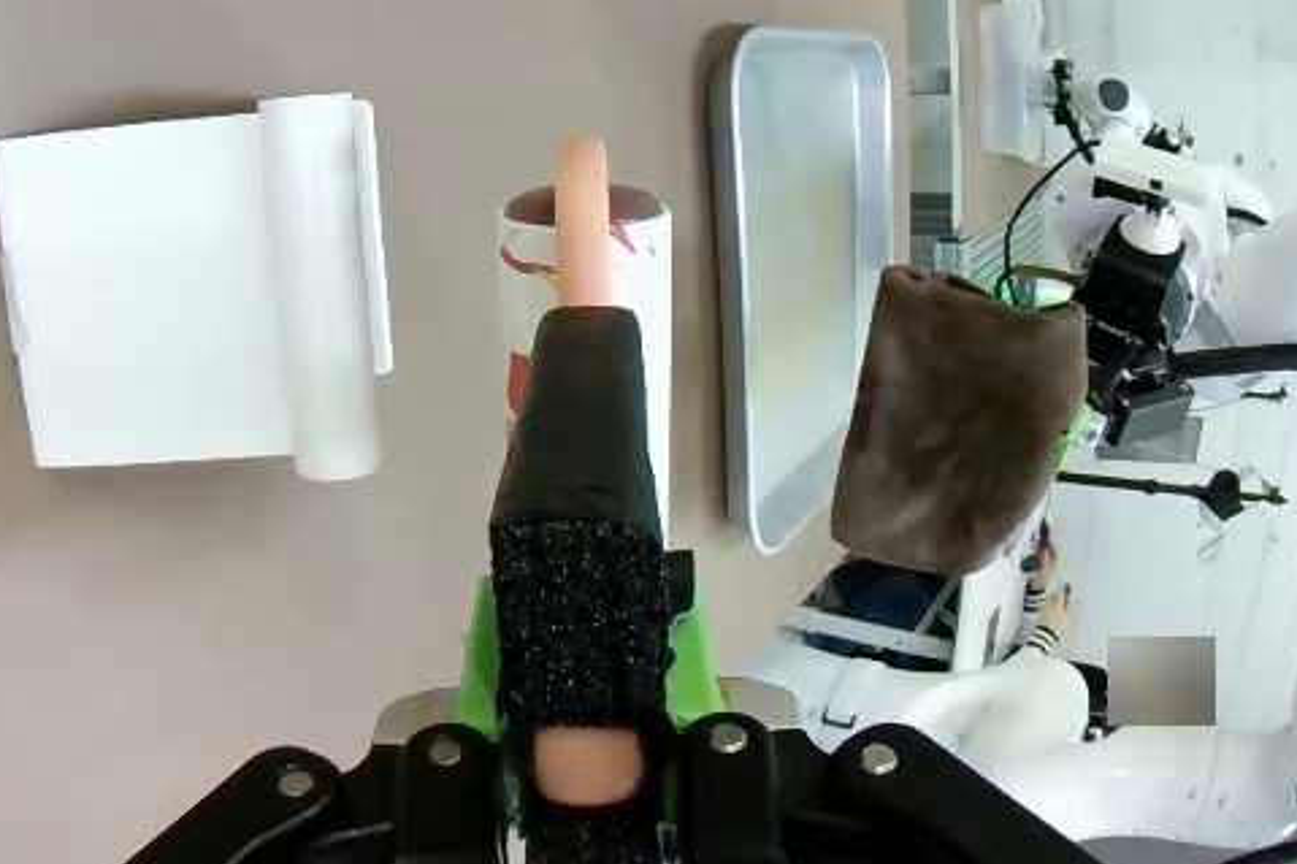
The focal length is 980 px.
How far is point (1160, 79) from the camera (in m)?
2.84
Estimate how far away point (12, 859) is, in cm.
27.8
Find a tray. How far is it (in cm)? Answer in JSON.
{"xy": [808, 277], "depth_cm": 73.0}
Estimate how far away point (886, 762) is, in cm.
9.2
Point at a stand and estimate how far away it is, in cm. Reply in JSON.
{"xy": [180, 288], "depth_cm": 27.5}
